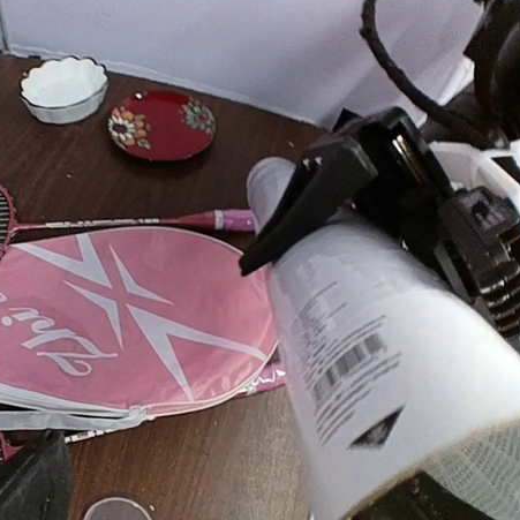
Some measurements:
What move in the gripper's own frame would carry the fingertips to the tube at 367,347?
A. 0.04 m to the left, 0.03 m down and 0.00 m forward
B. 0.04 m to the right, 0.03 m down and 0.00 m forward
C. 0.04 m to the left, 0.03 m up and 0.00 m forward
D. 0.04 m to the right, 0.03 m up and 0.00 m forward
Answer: D. 0.04 m to the right, 0.03 m up and 0.00 m forward
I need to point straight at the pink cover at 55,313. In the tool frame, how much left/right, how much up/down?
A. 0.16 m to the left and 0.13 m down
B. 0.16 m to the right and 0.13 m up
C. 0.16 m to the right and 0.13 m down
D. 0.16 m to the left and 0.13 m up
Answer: A. 0.16 m to the left and 0.13 m down
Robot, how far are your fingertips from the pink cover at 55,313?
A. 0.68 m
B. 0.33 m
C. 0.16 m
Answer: B. 0.33 m
